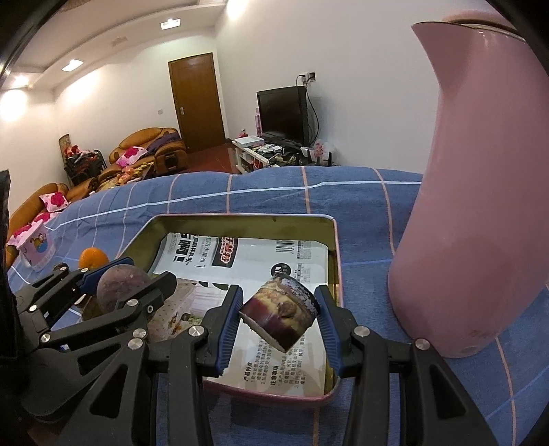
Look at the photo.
Input: How far away does point column 208, row 153 sit from the point where this was shot?
Output: 3.66 m
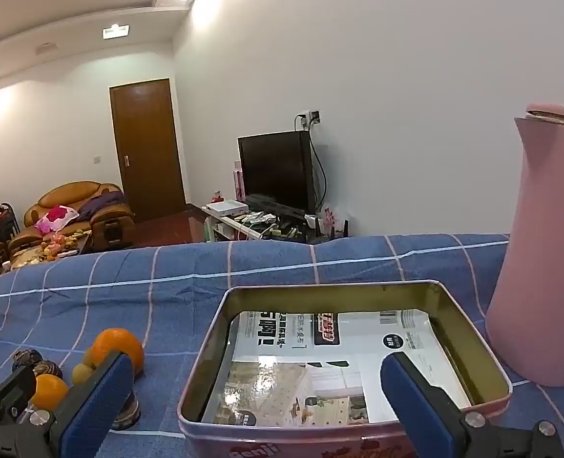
Input: How far away does point column 143, row 110 sit from the point where this was shot?
Output: 3.76 m
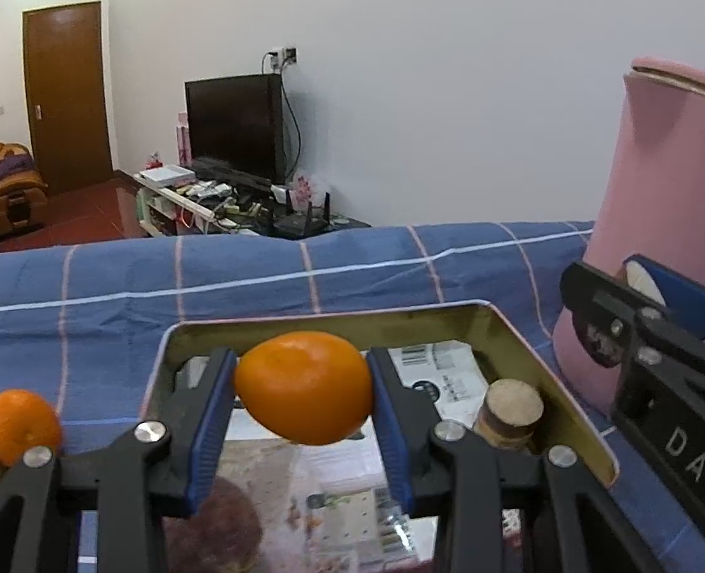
Input: How far away does point column 204, row 181 sit from the point where this was shot?
Output: 1.75 m
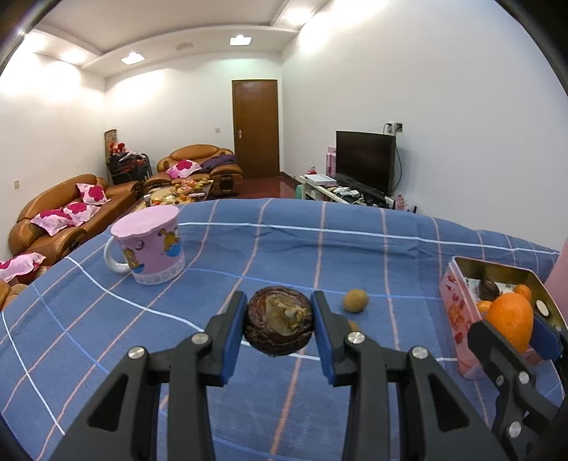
Input: How far away does point column 272, row 366 sit from the point where this was shot?
Output: 0.16 m
